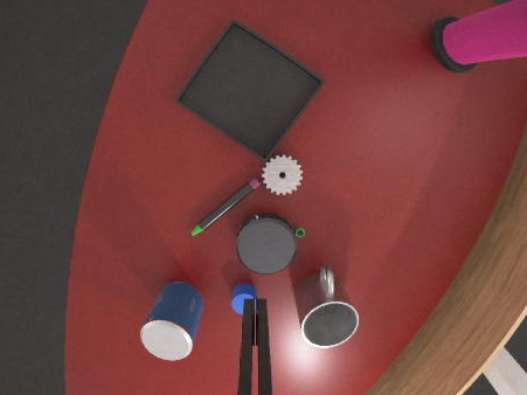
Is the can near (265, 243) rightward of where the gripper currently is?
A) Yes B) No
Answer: A)
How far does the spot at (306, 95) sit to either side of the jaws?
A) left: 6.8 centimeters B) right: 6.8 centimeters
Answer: B)
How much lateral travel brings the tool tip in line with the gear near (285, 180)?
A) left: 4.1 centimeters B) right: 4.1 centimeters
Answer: B)
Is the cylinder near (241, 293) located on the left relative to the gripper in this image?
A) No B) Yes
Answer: B)
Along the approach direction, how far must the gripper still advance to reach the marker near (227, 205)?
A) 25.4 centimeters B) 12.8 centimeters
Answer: A)
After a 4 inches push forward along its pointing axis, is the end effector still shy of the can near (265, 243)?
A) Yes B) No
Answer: A)
